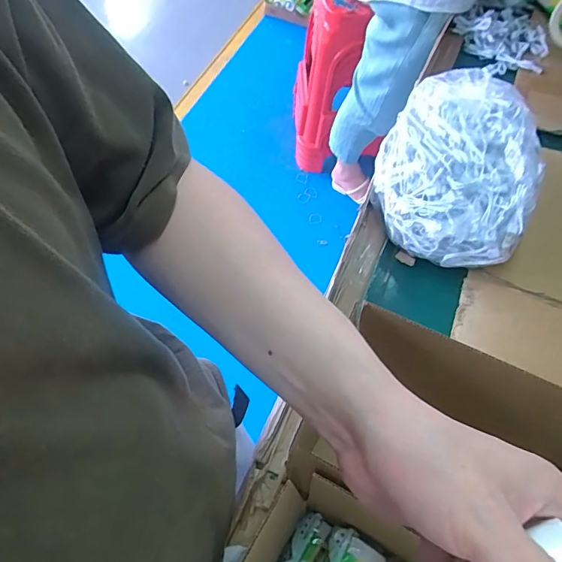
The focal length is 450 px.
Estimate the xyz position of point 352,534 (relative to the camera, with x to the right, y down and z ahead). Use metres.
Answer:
(0.065, 0.229, 0.406)

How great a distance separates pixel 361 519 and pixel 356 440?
0.690 ft

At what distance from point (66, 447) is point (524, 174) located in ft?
2.144

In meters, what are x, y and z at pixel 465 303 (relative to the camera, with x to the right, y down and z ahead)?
(0.263, 0.033, 0.640)

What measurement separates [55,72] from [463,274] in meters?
0.595

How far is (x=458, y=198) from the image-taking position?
62.7 cm

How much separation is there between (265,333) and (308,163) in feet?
5.045

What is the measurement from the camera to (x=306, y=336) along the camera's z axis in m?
0.237

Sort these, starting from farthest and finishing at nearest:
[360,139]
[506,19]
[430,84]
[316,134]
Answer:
[316,134], [360,139], [506,19], [430,84]

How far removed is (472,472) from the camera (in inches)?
7.22

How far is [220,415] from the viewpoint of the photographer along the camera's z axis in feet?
1.334

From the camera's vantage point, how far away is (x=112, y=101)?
0.240m

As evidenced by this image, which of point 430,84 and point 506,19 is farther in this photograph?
point 506,19

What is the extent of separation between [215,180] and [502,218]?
46.8 cm

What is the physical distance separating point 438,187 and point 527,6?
73.1cm

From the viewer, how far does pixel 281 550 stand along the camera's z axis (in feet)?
1.448

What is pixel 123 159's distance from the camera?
0.241 meters

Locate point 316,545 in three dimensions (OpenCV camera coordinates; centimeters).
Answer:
(3.5, 26.3, 44.7)

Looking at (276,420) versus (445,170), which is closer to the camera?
(276,420)

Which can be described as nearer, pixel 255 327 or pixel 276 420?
pixel 255 327

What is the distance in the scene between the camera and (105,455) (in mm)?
198

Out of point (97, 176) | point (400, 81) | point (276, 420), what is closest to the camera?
point (97, 176)

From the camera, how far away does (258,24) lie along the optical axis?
7.030 feet
